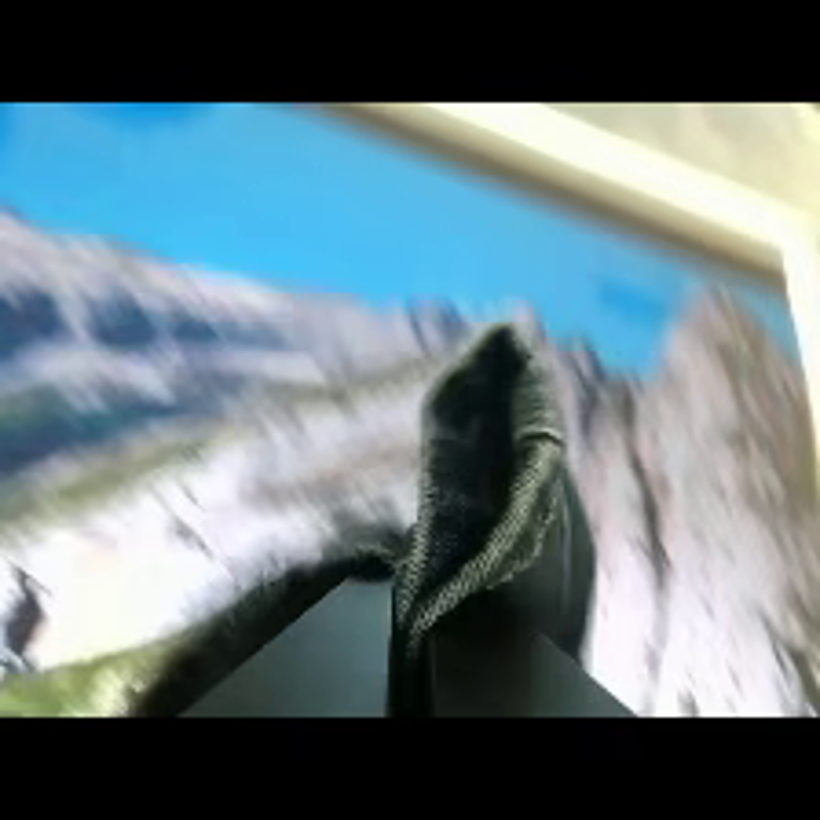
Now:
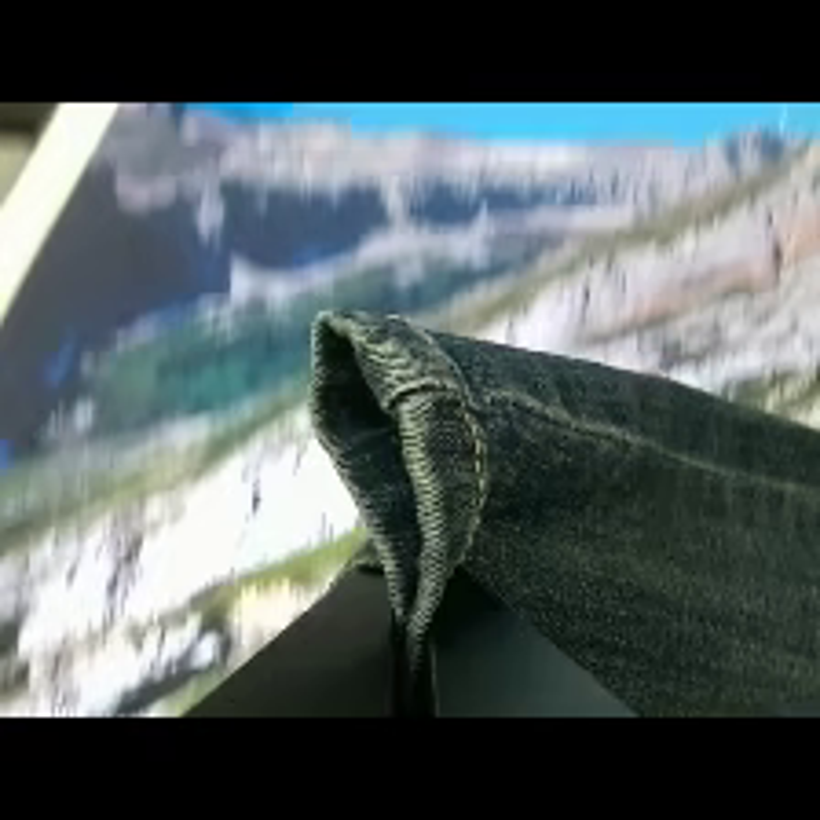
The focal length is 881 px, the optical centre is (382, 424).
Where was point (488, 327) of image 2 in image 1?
[161, 463]
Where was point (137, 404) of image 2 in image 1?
out of view
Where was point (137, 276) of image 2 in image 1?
out of view
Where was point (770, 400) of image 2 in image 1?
hidden
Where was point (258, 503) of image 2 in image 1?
out of view
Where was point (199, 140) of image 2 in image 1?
out of view
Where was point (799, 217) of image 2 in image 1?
hidden
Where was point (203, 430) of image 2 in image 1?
out of view
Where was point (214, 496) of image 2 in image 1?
out of view
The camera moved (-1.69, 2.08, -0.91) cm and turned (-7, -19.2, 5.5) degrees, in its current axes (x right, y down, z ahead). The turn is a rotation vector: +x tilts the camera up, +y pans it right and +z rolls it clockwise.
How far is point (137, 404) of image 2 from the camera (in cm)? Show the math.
Same point in image 1: out of view, so can't triangulate
Estimated depth ≈ 51.1 cm
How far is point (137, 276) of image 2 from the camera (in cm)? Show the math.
Same point in image 1: out of view, so can't triangulate
Estimated depth ≈ 55.2 cm
